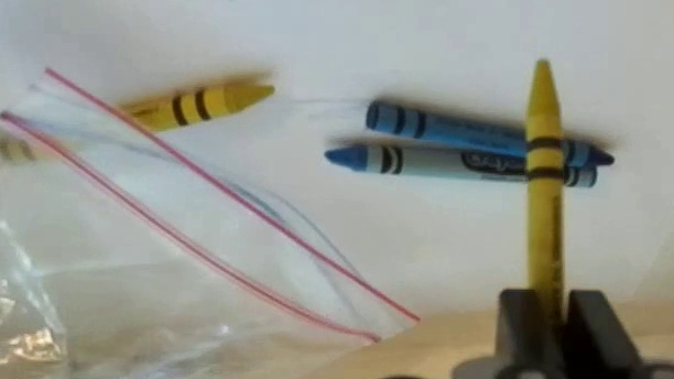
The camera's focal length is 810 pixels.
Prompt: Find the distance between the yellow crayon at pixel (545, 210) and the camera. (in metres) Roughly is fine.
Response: 0.16 metres

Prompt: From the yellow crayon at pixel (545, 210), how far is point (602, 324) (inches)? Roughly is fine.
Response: 1 inch

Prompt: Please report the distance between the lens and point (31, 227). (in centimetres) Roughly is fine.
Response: 28 centimetres

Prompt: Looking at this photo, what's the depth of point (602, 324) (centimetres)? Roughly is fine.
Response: 14 centimetres

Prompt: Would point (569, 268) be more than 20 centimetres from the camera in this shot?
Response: yep

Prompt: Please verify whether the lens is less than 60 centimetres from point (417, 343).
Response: yep

